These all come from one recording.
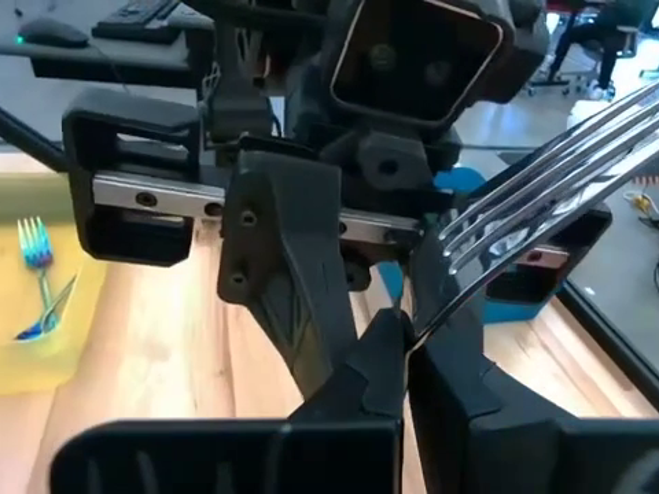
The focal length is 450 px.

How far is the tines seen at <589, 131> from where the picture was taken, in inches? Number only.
3.7
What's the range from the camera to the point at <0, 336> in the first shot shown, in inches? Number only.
16.3
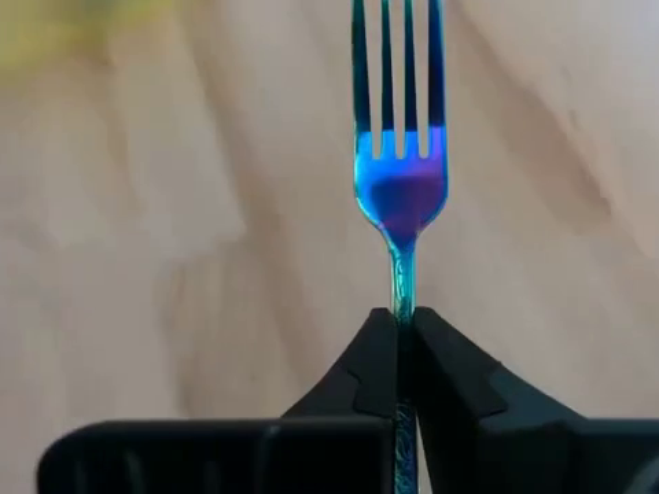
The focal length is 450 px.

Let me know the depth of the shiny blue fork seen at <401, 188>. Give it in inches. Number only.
3.9
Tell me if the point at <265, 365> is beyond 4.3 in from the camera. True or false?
true
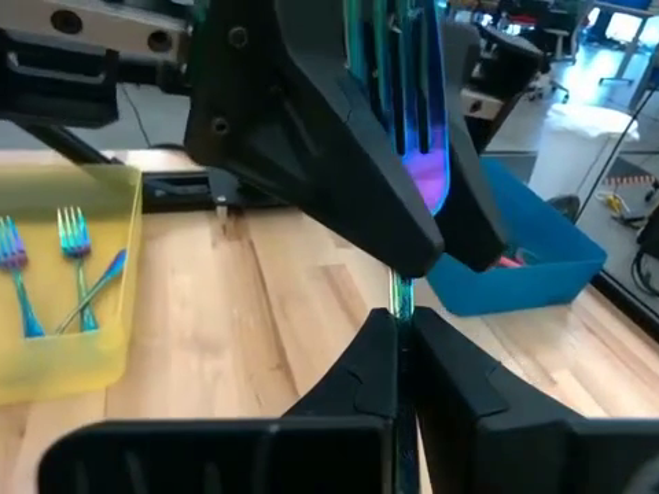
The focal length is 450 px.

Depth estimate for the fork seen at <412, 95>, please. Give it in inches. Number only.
4.3
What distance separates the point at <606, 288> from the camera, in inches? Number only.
19.9
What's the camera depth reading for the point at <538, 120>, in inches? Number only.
157.2
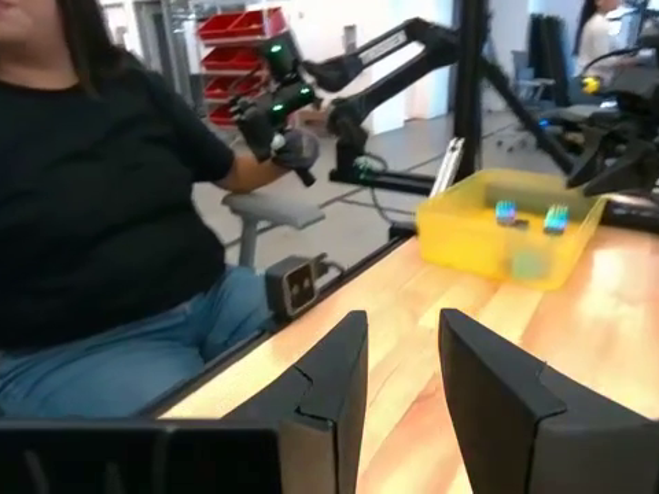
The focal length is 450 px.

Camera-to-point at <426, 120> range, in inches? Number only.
207.6
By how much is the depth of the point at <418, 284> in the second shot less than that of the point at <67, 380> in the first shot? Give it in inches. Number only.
8.8
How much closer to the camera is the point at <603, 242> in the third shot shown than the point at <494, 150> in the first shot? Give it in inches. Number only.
29.0
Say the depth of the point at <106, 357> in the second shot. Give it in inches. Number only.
7.0
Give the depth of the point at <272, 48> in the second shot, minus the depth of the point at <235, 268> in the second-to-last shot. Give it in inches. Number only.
-10.3
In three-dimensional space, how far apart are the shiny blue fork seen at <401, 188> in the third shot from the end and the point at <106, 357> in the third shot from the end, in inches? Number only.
5.5
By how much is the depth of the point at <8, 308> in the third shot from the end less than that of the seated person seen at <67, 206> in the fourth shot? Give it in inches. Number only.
13.8
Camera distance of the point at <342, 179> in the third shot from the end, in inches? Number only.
7.3
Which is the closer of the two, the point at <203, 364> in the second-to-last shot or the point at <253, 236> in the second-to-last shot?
point at <203, 364> in the second-to-last shot
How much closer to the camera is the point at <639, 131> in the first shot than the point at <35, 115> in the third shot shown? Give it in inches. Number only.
1.6
